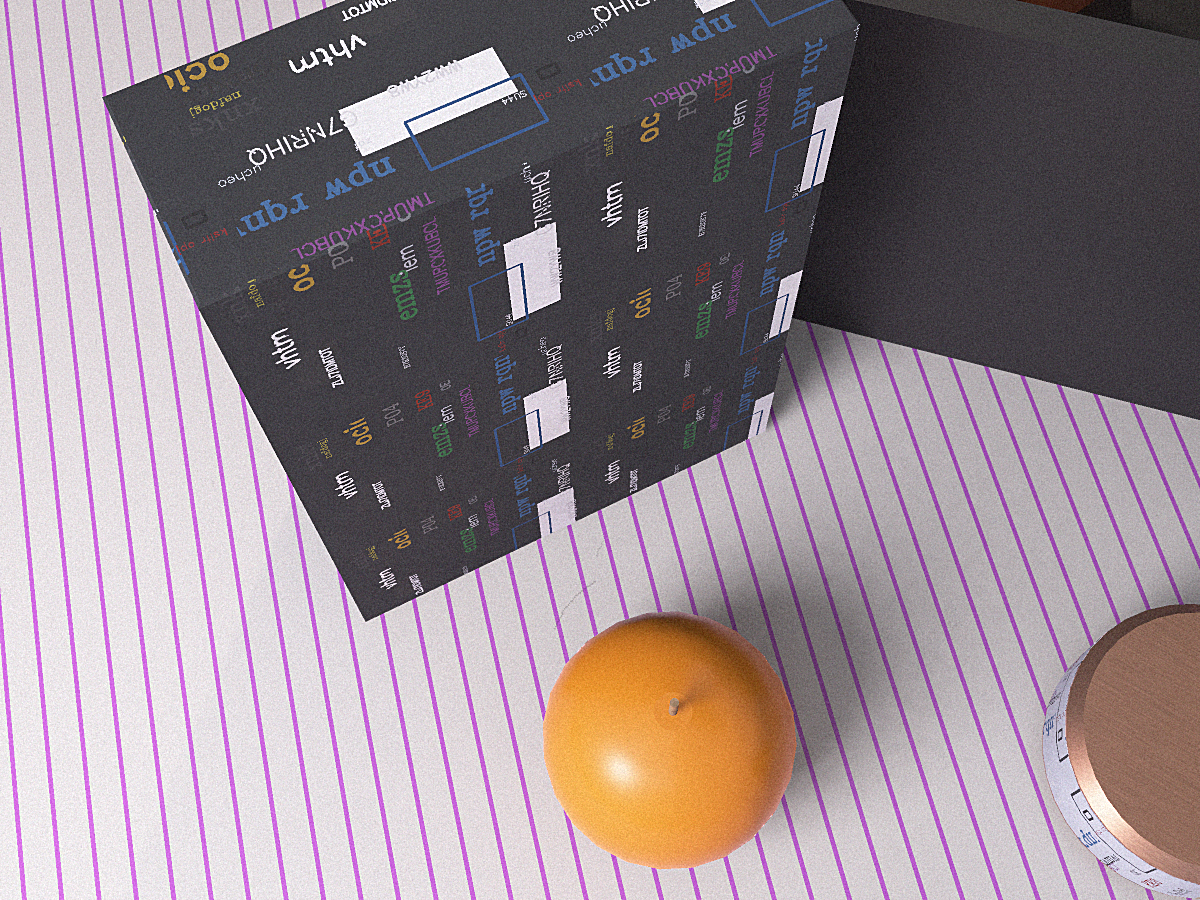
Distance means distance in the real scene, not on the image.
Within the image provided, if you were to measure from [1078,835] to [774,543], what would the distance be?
5.19 inches

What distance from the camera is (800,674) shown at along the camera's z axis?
19.10 inches

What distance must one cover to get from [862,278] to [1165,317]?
96 millimetres

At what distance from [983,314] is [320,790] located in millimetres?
266

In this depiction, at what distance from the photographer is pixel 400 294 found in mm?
325

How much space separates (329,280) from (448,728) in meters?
0.21

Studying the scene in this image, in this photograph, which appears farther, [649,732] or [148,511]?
[148,511]

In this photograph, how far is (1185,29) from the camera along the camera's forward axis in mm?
582

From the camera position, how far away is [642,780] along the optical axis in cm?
40.8

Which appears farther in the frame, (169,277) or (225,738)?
(169,277)

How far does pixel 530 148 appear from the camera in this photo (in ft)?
1.01

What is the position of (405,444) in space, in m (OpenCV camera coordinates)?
(-0.051, -0.001, 0.391)

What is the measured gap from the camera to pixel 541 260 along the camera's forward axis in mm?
342

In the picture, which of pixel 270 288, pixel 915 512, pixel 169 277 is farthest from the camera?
pixel 169 277

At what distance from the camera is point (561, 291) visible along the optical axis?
35.9 cm

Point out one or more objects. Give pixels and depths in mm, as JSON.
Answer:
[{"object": "box", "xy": [494, 251], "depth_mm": 328}]

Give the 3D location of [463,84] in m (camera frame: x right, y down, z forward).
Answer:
(-0.029, -0.077, 0.313)

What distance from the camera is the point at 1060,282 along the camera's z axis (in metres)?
0.47
